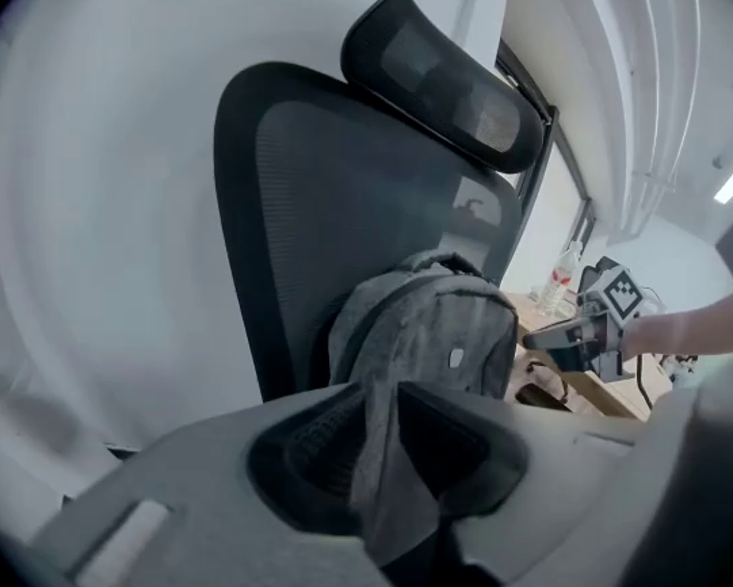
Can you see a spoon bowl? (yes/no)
no

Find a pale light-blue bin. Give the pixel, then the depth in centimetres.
This photo doesn't show any pale light-blue bin.

